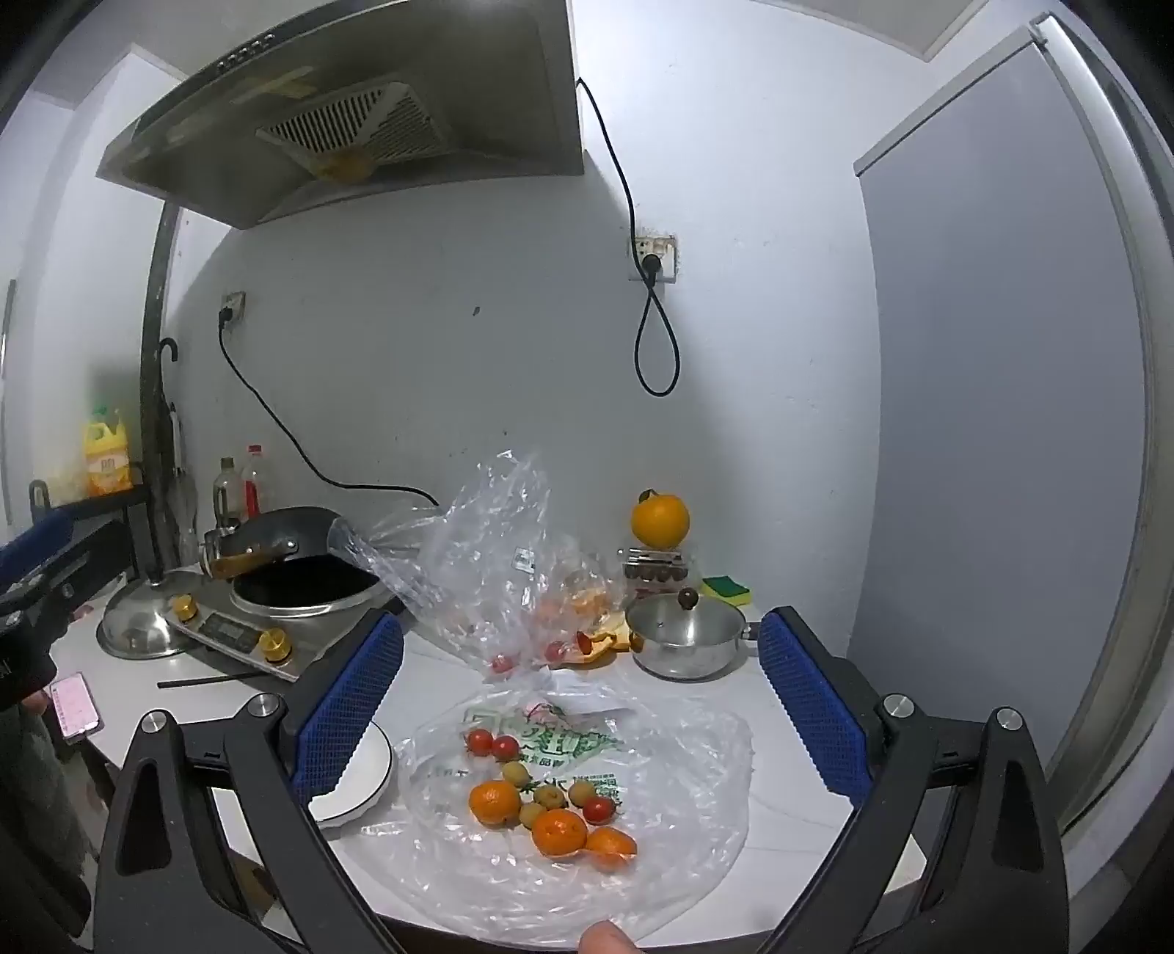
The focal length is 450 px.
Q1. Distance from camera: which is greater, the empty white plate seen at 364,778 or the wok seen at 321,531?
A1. the wok

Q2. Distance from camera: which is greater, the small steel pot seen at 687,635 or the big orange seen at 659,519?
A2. the big orange

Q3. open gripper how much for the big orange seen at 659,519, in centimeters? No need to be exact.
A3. ~10 cm

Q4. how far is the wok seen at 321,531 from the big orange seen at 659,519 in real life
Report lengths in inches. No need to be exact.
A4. ~22 in

